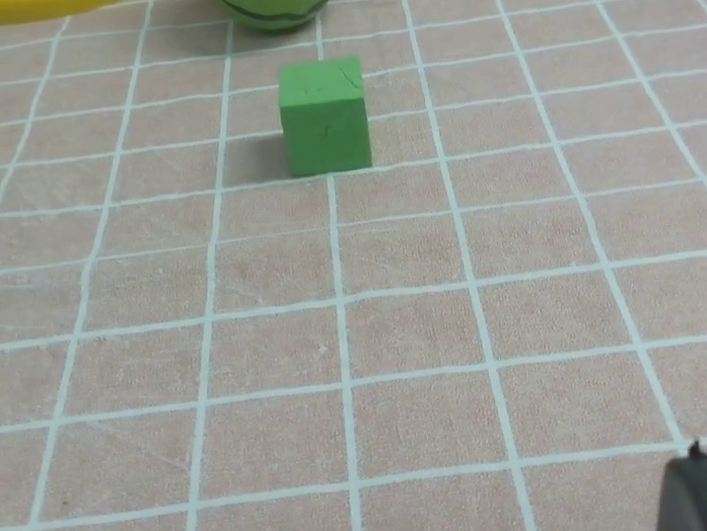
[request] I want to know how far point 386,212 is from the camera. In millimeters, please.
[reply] 359 mm
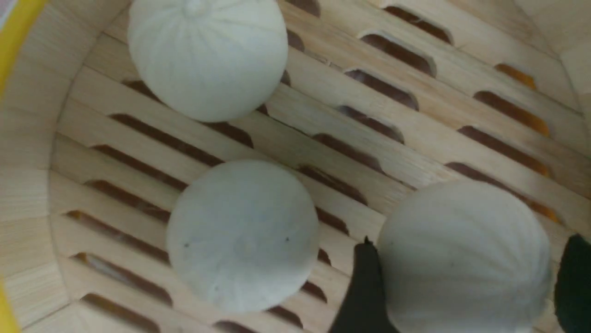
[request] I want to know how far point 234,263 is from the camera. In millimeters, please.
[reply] 125 mm
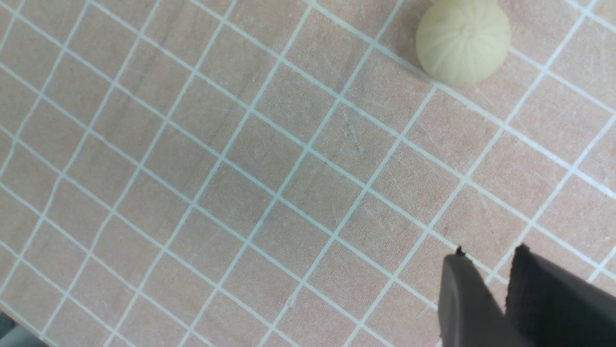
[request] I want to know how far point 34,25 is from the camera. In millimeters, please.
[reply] 329 mm
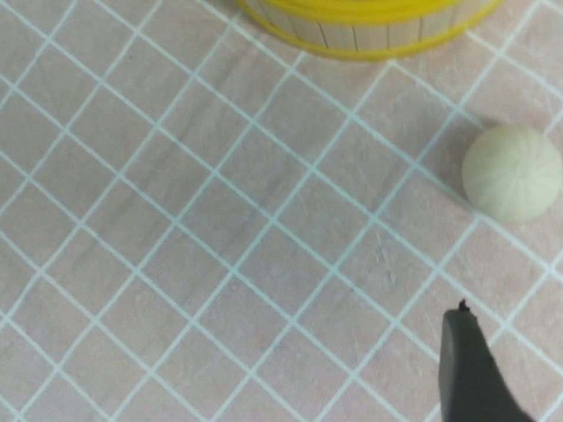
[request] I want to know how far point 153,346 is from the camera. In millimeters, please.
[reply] 341 mm
